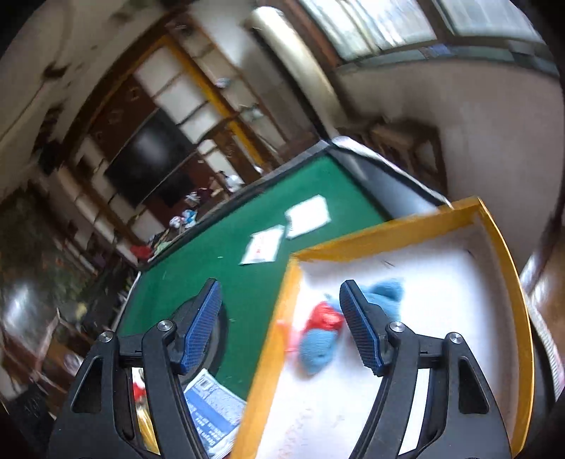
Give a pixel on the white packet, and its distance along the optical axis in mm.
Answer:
[263,245], 403 mm

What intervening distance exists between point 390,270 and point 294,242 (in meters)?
0.178

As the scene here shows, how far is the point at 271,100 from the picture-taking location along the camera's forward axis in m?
2.016

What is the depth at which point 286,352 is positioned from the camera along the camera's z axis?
217 mm

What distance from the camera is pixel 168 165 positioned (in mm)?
2331

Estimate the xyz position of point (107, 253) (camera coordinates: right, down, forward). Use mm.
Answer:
(-2990, 380, 2935)

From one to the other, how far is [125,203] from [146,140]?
1098mm

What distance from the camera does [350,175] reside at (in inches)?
15.66

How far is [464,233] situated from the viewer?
16.9 centimetres

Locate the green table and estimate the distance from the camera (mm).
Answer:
[219, 247], 506 mm

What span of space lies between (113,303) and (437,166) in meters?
2.895

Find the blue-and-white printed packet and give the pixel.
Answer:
(212,417)

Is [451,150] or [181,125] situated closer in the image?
[451,150]

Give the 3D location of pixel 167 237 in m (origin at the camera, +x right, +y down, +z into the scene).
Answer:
(-1.380, 0.077, 2.455)

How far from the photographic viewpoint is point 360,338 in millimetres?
80

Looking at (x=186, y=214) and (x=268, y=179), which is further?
(x=186, y=214)

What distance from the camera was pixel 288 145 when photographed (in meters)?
2.121

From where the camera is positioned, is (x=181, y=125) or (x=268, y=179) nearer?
(x=268, y=179)

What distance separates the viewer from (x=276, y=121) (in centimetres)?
216.1

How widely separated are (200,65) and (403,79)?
1993 millimetres
